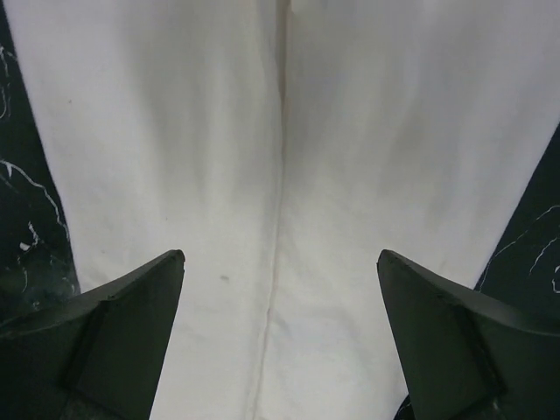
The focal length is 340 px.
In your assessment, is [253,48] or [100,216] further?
[100,216]

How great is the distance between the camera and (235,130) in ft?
0.543

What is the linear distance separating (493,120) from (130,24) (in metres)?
0.164

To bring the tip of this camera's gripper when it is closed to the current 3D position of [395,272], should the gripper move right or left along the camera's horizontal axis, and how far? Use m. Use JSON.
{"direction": "right", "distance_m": 0.044}

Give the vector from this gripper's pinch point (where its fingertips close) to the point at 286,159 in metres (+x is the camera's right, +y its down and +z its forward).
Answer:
(0.003, -0.046, 0.022)

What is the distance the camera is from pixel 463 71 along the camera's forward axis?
0.143 metres

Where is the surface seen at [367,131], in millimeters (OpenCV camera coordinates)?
(39, -38, 160)

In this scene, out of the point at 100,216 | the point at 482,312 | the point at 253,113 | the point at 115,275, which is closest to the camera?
the point at 482,312

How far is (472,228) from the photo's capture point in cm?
18.2

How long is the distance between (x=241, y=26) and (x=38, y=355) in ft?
0.439

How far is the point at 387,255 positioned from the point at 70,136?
0.167 m

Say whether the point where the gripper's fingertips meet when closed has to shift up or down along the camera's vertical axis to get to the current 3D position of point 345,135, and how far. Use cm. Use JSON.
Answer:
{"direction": "up", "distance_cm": 5.6}

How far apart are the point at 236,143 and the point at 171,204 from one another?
0.177 ft

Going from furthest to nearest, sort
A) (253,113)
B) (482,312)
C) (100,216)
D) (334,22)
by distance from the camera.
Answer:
(100,216) > (253,113) > (334,22) > (482,312)

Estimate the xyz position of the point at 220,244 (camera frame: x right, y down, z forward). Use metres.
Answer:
(-0.037, 0.018, 0.203)

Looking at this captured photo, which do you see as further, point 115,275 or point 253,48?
point 115,275

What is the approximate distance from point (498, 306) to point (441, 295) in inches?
0.53

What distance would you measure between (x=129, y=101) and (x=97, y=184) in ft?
0.177

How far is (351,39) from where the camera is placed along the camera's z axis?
0.140 metres

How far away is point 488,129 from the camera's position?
6.07 inches

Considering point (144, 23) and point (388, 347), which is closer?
point (144, 23)

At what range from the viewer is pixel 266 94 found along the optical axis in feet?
0.509

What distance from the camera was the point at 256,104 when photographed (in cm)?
15.8

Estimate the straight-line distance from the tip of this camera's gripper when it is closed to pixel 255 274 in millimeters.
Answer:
68

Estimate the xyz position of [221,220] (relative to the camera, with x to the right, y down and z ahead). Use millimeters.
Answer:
(-35, 4, 194)

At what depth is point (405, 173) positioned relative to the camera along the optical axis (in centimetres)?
16.9

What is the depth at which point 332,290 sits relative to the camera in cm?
21.4
